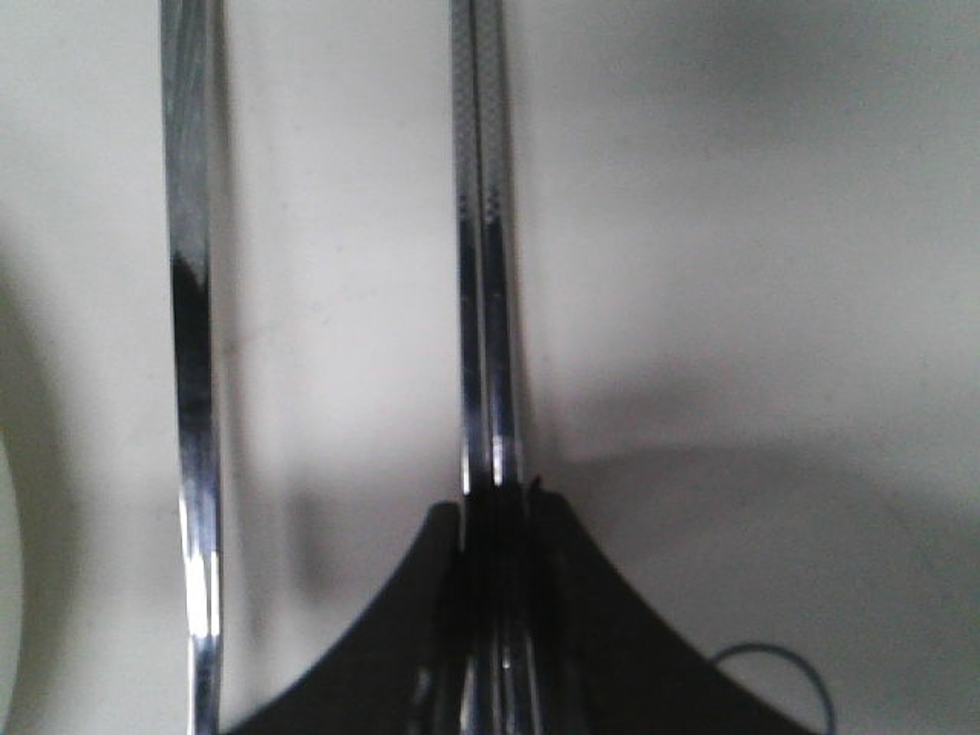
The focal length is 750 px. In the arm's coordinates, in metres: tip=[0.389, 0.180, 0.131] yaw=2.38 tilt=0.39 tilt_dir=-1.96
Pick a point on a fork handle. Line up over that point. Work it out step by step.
Fork handle: at (190, 352)
Going straight down, the gripper lands at: (511, 543)
Gap right in the picture: about -0.056 m
Gap up in the picture: about 0.032 m
Picture right, in the arm's axes = (cos(yaw), sin(yaw)) = (cos(2.38), sin(2.38)) = (-0.724, 0.690)
Picture up, in the arm's axes = (-sin(yaw), cos(yaw)) = (-0.690, -0.724)
Move = gap right * picture right + gap up * picture up = -0.056 * (-0.724, 0.690) + 0.032 * (-0.690, -0.724) = (0.018, -0.062) m
Target = tip + move = (0.389, 0.180) + (0.018, -0.062) = (0.407, 0.118) m
Length of the move = sqrt(0.018^2 + (-0.062)^2) = 0.065 m
Lined up before the move (within 0.02 m)? 0.065 >= 0.02, so no
